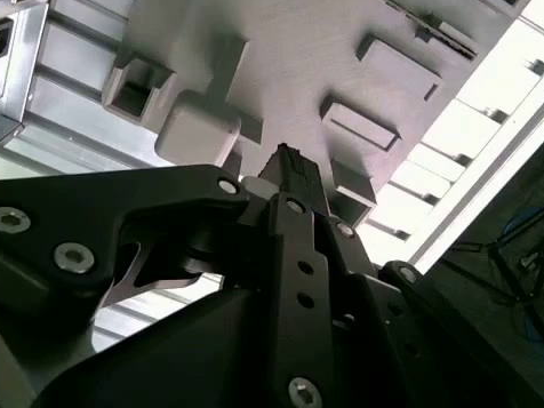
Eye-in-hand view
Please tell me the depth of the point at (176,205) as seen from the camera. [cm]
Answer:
10.2 cm
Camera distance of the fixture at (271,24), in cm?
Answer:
29.2 cm
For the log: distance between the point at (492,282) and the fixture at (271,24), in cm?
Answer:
130.8 cm
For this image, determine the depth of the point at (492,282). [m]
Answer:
1.366 m
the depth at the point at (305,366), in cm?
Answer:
6.9 cm
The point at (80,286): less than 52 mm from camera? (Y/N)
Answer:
N
